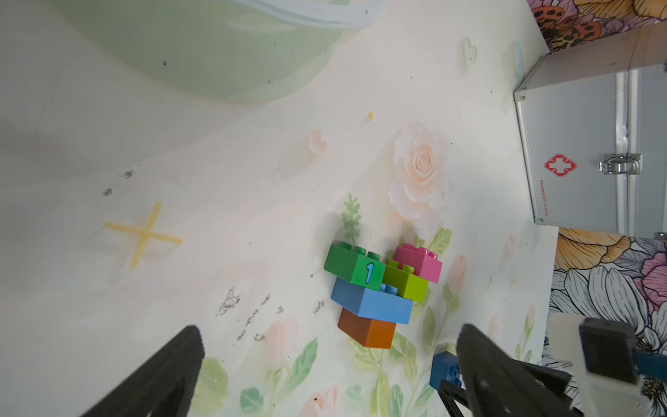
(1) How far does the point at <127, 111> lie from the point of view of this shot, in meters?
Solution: Close to 0.13 m.
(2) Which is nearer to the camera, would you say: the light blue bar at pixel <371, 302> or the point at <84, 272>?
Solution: The point at <84, 272>.
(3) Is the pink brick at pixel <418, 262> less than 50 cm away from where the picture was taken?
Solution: yes
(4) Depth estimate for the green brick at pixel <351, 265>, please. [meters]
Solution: 0.19 m from the camera.
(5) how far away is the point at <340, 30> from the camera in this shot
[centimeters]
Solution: Maybe 20 cm.
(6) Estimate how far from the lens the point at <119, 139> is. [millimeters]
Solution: 126 mm from the camera.
